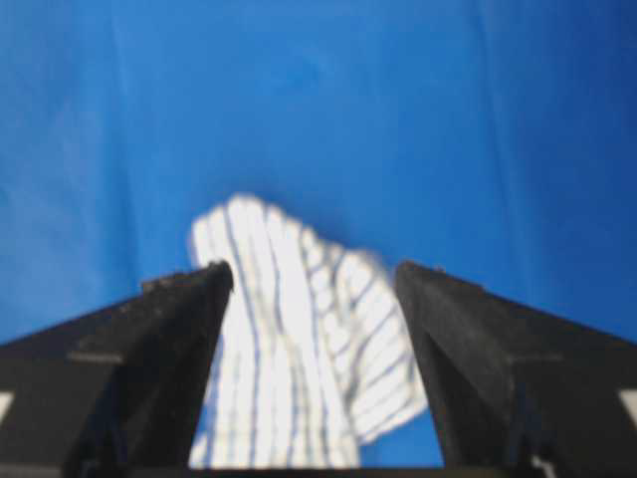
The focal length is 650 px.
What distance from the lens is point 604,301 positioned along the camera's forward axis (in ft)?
1.565

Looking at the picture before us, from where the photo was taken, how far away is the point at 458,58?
50.3 centimetres

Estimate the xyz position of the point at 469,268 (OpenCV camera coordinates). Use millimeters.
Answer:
(114, 15, 478)

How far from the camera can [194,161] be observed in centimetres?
46.9

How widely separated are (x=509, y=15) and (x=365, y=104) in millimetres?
138

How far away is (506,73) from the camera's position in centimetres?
50.3

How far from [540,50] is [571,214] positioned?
13.3 centimetres

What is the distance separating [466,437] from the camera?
125 millimetres

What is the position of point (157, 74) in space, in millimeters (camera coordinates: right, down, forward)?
(-115, -128, 475)

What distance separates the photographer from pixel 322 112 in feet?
1.595

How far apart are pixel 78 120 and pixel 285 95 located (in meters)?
0.151

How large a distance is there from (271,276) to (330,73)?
0.168m

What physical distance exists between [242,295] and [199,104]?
150 millimetres

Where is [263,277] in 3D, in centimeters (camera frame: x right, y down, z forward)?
(-3.4, 1.9, 43.2)

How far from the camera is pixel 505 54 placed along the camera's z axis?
505mm

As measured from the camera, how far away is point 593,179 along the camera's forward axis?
0.492 m

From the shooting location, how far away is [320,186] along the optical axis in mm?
476

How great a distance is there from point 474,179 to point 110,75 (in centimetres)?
27.9
